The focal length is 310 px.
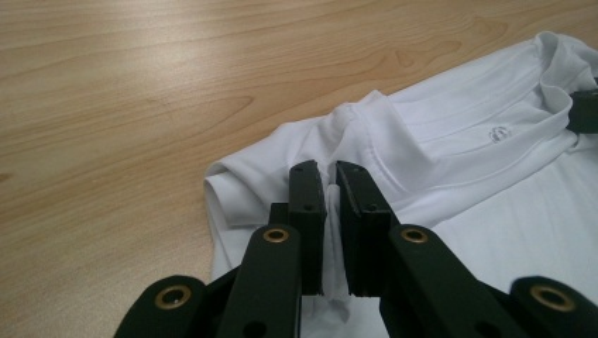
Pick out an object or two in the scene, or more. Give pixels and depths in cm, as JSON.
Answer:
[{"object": "shirt", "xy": [453, 141], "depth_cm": 14.5}]

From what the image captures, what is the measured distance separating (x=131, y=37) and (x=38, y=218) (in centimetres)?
10.1

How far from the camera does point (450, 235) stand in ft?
0.374

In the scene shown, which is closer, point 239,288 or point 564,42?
point 239,288

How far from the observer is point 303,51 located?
0.583 feet

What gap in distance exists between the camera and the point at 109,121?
0.128 meters

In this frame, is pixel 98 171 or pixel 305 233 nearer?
pixel 305 233

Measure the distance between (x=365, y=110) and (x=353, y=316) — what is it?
0.075 metres

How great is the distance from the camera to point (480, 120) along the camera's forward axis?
163mm

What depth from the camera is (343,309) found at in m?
0.084

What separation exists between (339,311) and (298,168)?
0.043 meters

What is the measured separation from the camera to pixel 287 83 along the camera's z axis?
0.525 feet

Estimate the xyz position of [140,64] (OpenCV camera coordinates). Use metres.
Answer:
(-0.077, -0.051, 0.148)

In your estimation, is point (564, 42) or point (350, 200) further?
point (564, 42)

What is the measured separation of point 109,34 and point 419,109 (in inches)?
6.41

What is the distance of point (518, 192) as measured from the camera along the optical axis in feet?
0.473

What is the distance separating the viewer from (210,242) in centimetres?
10.2

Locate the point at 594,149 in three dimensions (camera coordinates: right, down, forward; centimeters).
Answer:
(16.9, -1.1, 17.4)
